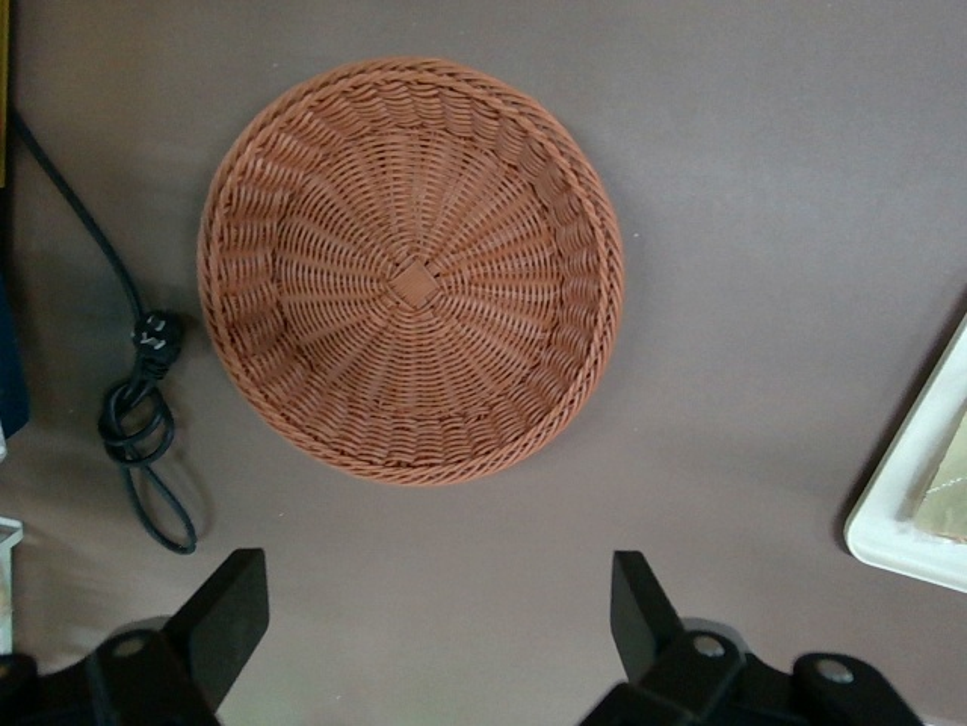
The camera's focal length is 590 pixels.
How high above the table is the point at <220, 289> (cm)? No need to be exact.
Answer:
It's 5 cm up.
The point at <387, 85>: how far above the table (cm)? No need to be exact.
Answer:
Its height is 5 cm.
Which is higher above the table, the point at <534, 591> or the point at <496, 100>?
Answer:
It's the point at <496, 100>.
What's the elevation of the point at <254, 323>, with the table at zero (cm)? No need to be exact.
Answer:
It's 3 cm up.
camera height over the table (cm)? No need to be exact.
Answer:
It's 45 cm up.
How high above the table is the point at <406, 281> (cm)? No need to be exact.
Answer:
It's 2 cm up.
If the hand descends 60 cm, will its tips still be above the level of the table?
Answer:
no
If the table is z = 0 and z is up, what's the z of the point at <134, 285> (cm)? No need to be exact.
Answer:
It's 0 cm up.
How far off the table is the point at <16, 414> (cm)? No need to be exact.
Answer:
Its height is 3 cm.
